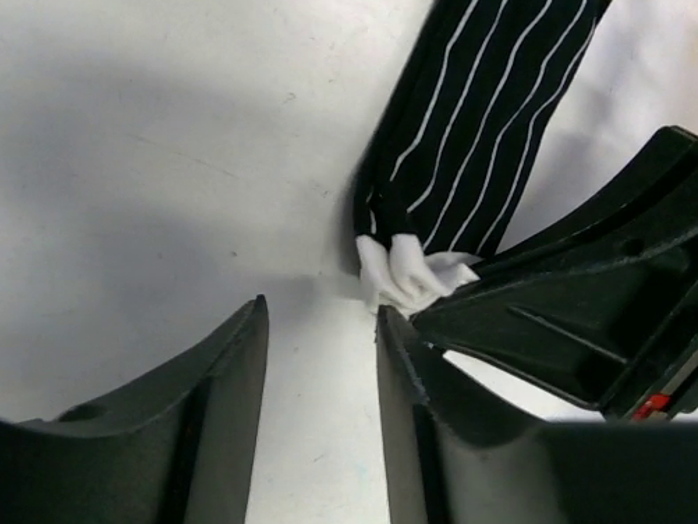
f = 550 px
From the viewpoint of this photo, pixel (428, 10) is 176 mm away.
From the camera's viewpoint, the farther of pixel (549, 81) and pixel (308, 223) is pixel (549, 81).
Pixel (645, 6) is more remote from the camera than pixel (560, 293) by 64 mm.
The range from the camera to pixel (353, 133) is 174 mm.
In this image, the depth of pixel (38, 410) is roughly 140 mm.
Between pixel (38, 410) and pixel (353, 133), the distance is 119 mm.
